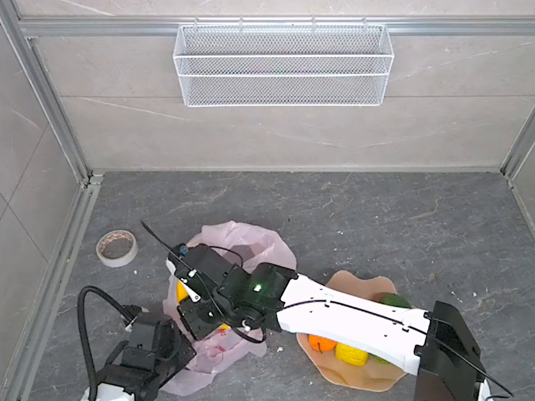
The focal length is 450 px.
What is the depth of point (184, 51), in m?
0.93
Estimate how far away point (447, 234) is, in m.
1.10
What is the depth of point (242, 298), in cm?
58.0
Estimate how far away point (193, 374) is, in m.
0.85
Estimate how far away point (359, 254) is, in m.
1.06
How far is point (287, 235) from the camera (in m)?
1.10
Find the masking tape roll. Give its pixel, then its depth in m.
(108, 235), 1.073 m
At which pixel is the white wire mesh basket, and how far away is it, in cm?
(220, 71), 89.8 cm
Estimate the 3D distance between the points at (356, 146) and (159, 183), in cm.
54.2
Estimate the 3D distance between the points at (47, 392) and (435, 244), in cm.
89.3
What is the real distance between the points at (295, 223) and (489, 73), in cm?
57.2
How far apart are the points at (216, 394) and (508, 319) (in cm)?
63.5
